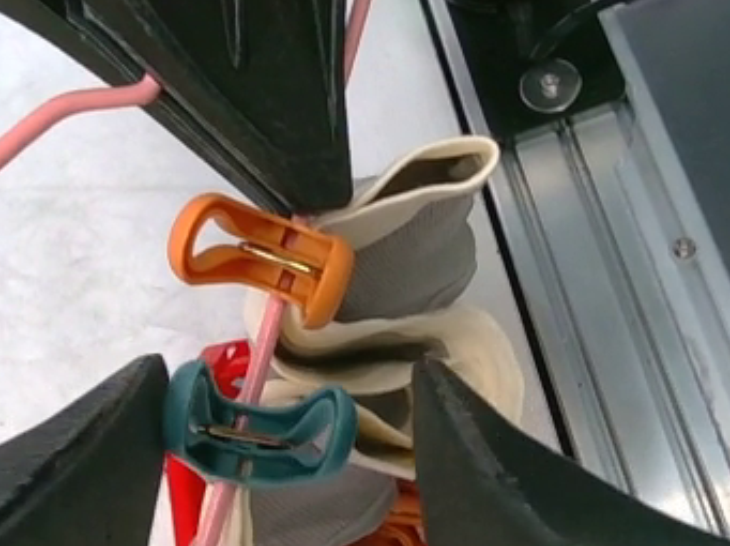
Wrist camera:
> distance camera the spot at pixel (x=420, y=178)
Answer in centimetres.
The camera is 19.2 cm from the spot at pixel (x=420, y=178).
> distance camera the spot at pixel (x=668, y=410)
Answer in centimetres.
The camera is 37.3 cm from the spot at pixel (x=668, y=410).
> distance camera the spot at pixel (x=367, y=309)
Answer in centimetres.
The camera is 20.5 cm from the spot at pixel (x=367, y=309).
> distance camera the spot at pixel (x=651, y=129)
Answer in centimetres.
The camera is 41.6 cm from the spot at pixel (x=651, y=129).
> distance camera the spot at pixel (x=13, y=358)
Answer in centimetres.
The camera is 47.1 cm from the spot at pixel (x=13, y=358).
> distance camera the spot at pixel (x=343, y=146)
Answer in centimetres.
The camera is 18.1 cm from the spot at pixel (x=343, y=146).
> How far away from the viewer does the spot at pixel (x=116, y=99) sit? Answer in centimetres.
16.3 cm or so.
